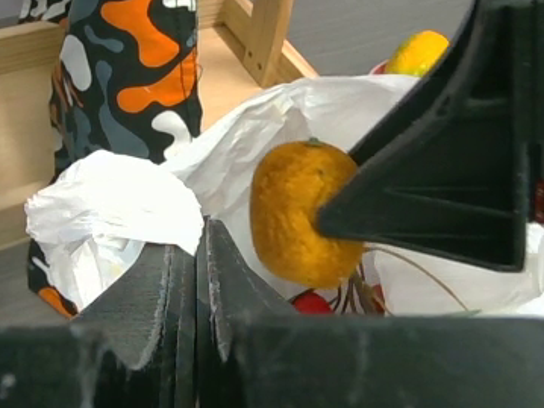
(1) Is pixel (x=137, y=52) farther from the camera than pixel (x=261, y=32)? Yes or no?
Solution: no
(2) Can you tell how much farther the camera is from pixel (x=375, y=62) than from pixel (x=305, y=363)?
Solution: 27.2 inches
(3) For my depth test, please say which of pixel (x=71, y=366) and pixel (x=181, y=91) is the farther object.
Solution: pixel (x=181, y=91)
